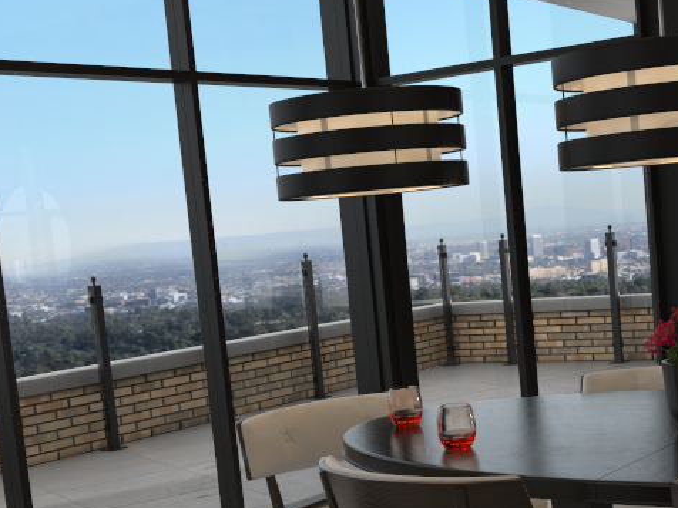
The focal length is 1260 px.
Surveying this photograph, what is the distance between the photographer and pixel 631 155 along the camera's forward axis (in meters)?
2.77

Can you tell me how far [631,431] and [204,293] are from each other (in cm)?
293

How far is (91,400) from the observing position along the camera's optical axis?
16.8 feet

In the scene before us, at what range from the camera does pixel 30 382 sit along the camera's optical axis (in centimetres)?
490

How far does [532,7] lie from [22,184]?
2.47 metres

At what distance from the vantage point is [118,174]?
5303 mm

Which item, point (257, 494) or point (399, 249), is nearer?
point (257, 494)

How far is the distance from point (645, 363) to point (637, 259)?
0.48 metres

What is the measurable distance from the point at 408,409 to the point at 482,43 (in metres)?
3.08

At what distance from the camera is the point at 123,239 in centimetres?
529

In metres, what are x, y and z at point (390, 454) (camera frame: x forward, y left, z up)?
(3.03, -0.13, -0.49)

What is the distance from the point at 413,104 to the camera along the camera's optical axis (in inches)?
130

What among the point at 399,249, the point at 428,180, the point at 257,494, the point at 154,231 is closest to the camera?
the point at 428,180

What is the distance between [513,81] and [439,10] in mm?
545

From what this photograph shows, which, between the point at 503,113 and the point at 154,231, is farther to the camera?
the point at 503,113

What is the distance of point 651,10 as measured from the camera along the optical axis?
555cm

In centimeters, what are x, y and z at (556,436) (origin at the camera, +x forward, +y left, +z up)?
(305, -54, -45)

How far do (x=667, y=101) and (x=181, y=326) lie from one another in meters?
3.17

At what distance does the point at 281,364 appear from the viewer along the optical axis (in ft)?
19.6

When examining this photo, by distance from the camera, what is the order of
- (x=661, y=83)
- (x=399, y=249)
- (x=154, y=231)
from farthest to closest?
(x=399, y=249) > (x=154, y=231) > (x=661, y=83)

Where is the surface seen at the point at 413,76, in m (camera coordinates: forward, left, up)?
(6.28, -0.37, 0.87)

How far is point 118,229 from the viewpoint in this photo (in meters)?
5.28
